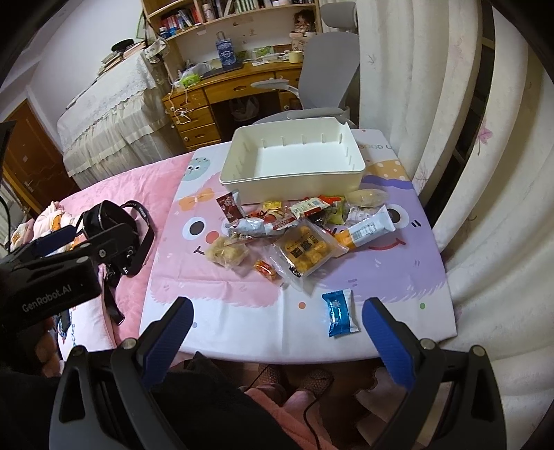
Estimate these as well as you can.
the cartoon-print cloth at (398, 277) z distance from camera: 353 mm
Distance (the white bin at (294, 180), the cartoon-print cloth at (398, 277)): 283 mm
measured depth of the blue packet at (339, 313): 323 mm
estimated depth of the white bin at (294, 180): 423 mm
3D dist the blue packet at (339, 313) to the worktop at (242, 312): 174 mm
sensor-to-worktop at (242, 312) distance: 374 mm
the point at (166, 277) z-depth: 439 mm
